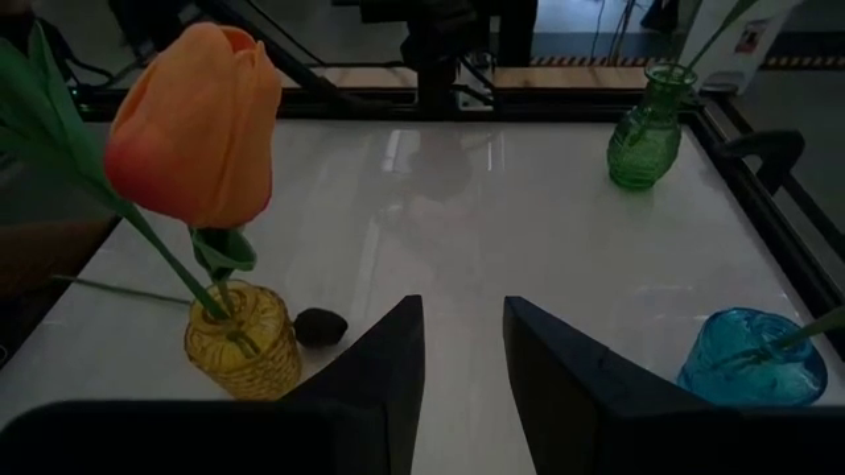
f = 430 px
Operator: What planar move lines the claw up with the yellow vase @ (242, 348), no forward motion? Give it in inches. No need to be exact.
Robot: The move is 5 inches to the left and 4 inches down.
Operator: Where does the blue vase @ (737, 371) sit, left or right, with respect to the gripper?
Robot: From what I can see, right.
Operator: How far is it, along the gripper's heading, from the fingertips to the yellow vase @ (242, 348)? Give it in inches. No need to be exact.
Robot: About 6 inches along the axis.
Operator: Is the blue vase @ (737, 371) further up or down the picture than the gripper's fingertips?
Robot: The blue vase @ (737, 371) is further down in the picture.
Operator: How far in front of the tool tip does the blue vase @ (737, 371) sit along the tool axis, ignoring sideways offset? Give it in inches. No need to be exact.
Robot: Around 5 inches forward.
